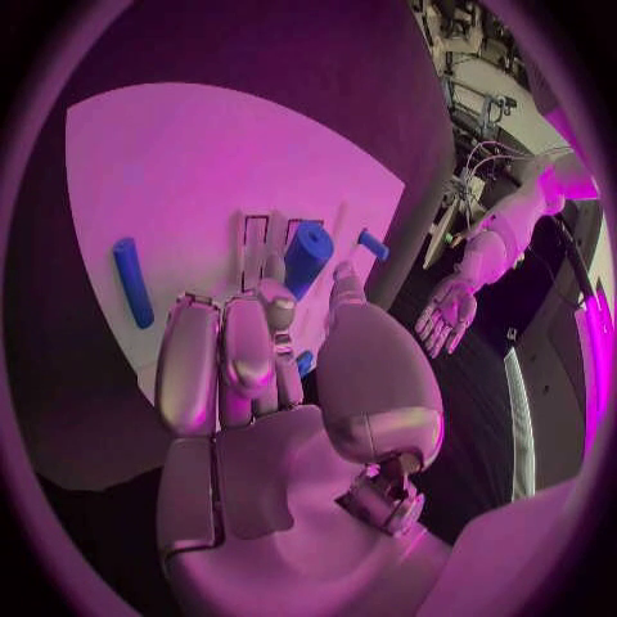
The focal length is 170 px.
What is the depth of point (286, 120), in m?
0.09
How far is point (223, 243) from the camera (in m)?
0.11
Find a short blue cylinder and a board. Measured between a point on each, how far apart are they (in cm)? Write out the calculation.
Short blue cylinder: pixel (306, 253), depth ≈ 12.2 cm
Board: pixel (180, 153), depth ≈ 6.3 cm
Offset across the image ≈ 7.5 cm
Depth offset = 12.2 - 6.3 = 5.9 cm
Straight-line distance = √(offset across the image² + depth offset²) = √(7.5² + 5.9²) = 9.5 cm
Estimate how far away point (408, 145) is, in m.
0.17
